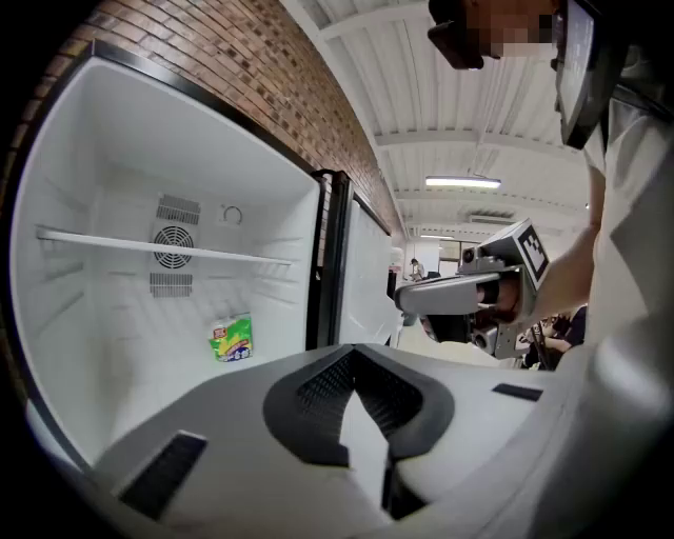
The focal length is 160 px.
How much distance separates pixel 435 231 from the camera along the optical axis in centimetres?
402.4

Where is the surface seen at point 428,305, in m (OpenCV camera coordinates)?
(0.075, 0.039, 0.136)

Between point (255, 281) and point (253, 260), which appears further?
point (255, 281)

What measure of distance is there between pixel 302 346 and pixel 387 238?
1.541 feet

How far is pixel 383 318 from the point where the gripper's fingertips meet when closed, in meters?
0.488

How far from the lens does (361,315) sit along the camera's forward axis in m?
0.422

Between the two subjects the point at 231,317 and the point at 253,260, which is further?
the point at 231,317

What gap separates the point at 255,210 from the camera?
0.355 meters

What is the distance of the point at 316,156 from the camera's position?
78.7cm

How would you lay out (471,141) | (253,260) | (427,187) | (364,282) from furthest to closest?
(427,187) → (471,141) → (364,282) → (253,260)

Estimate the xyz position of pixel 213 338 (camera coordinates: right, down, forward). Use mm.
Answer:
(-299, 166, 270)

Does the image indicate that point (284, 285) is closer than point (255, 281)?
Yes

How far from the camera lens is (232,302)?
1.094 feet

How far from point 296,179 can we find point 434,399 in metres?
0.321

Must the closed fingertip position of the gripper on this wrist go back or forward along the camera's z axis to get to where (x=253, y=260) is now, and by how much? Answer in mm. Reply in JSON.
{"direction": "forward", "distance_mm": 117}

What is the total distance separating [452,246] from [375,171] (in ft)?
11.196

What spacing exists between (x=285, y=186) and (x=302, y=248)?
12.8 cm

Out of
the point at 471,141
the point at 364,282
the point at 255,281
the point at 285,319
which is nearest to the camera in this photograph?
the point at 285,319

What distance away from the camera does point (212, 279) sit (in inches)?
11.48

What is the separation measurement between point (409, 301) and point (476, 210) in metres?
4.468

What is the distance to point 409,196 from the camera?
3.221 meters

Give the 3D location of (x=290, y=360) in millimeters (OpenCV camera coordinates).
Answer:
(-31, 52, 75)

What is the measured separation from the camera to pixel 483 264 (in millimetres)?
152

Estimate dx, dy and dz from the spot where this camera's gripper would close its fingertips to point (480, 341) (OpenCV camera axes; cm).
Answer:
(14.7, 3.8, 3.2)

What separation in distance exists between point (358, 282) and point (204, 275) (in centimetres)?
35.5

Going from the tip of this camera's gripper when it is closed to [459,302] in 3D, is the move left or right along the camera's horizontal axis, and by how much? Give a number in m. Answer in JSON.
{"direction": "right", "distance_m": 0.094}

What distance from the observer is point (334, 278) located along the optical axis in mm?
275
